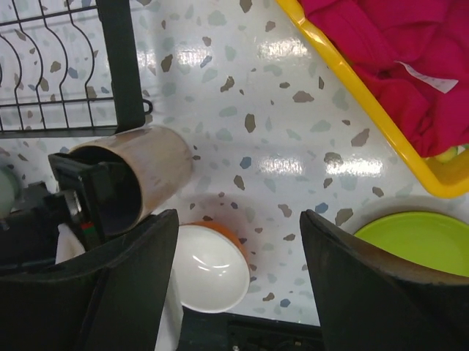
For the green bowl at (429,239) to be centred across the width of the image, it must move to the left.
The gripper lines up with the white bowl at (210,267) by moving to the left.
